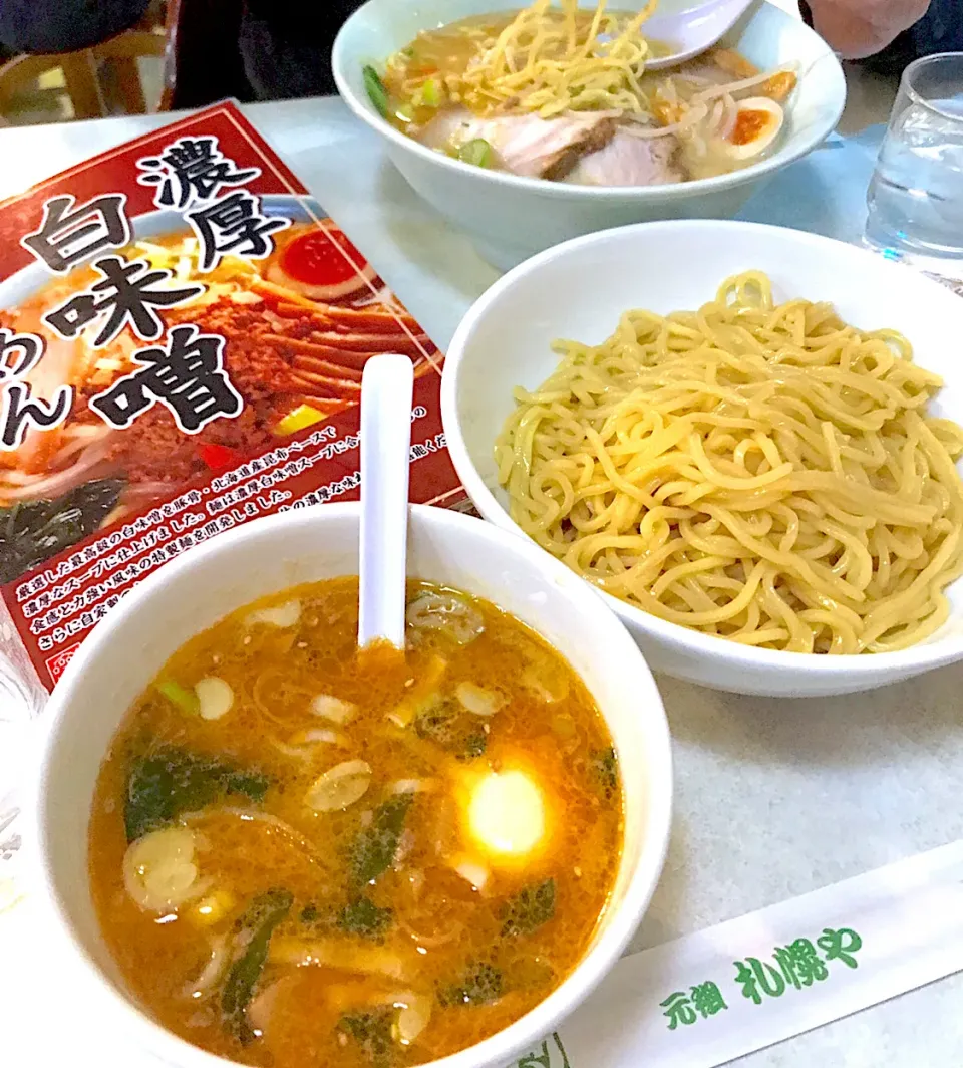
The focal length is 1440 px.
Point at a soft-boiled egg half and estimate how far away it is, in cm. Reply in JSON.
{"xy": [505, 815], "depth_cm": 37.8}
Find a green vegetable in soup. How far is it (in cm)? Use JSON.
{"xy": [251, 960], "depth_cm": 35.3}
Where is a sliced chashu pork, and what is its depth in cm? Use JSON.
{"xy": [524, 139], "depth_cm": 57.8}
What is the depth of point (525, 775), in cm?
38.5
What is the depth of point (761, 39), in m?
0.646
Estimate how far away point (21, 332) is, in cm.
53.4
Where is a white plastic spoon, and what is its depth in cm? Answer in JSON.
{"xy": [383, 497], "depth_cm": 39.4}
